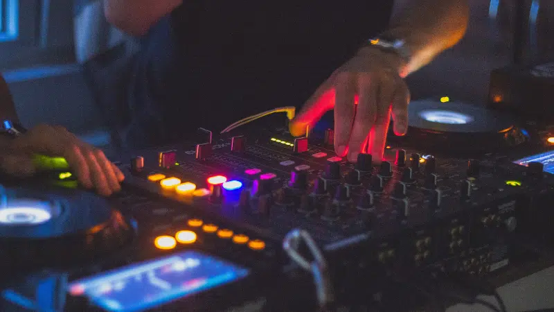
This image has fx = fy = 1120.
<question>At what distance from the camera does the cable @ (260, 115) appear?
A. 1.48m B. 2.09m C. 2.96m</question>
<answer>A</answer>
